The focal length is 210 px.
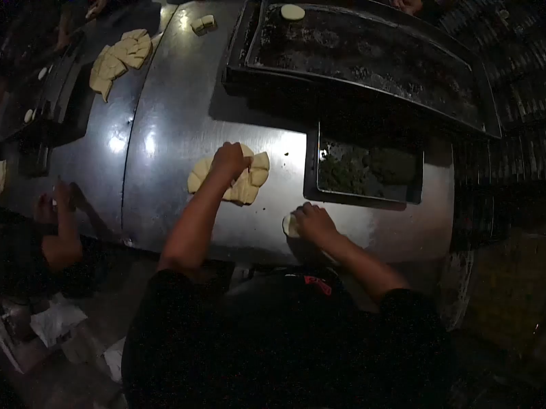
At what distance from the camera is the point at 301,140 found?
583mm

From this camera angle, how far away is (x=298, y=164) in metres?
0.59

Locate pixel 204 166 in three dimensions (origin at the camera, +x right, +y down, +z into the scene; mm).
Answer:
(-185, -102, 538)

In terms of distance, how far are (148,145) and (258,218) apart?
41.7 centimetres

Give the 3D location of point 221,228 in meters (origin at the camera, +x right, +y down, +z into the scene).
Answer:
(-0.145, 0.069, 0.580)

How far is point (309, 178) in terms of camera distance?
1.941 ft

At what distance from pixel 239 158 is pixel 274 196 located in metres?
0.16

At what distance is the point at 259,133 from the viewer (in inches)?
22.64

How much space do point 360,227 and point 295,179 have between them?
245 millimetres

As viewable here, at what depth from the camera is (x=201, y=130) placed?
560 mm

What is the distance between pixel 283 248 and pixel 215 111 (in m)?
0.45

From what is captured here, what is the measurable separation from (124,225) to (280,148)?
559mm

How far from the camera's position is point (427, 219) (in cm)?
63.9

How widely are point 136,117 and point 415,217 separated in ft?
3.41

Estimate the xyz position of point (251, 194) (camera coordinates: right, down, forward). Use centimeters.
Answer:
(-5.6, -2.7, 54.4)

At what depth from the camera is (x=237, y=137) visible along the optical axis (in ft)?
1.86

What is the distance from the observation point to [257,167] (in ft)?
1.79

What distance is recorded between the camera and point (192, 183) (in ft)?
1.74
